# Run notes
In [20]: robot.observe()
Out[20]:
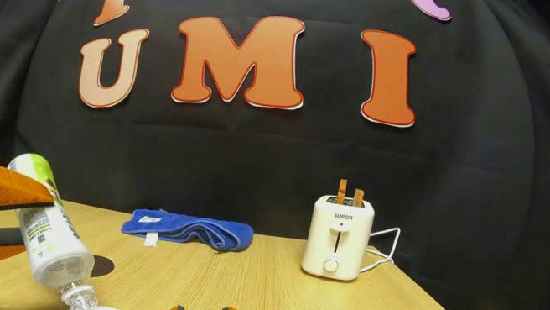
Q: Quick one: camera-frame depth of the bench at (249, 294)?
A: 0.370 m.
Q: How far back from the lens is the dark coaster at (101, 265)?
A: 0.362 m.
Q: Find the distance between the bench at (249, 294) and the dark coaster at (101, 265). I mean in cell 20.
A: 0.277 m.
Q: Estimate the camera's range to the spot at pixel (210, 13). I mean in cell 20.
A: 0.667 m.
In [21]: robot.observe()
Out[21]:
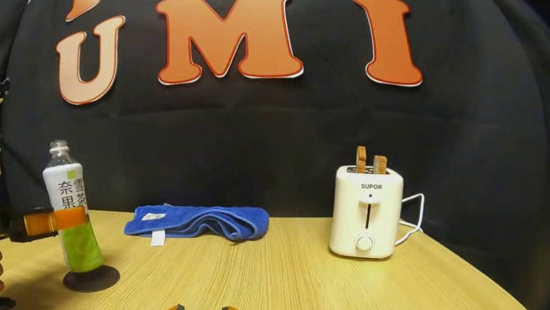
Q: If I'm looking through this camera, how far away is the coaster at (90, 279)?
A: 0.284 m.
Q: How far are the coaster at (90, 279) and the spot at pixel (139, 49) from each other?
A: 0.630 m.
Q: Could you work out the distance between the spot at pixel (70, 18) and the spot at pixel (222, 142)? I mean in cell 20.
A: 0.900 m.
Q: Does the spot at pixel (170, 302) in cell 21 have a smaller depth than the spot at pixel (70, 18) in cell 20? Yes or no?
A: Yes.
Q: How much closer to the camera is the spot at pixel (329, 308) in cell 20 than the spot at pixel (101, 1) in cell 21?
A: 0.244 m.
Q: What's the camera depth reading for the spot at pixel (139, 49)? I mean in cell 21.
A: 0.597 m.
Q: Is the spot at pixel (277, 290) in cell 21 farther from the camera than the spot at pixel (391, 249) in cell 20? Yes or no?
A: No.
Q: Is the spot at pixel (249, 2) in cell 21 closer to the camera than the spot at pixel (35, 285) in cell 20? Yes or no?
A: No.
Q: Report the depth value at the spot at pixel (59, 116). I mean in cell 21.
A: 0.619 m.
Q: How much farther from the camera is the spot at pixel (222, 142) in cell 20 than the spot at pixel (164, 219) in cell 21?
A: 0.104 m.
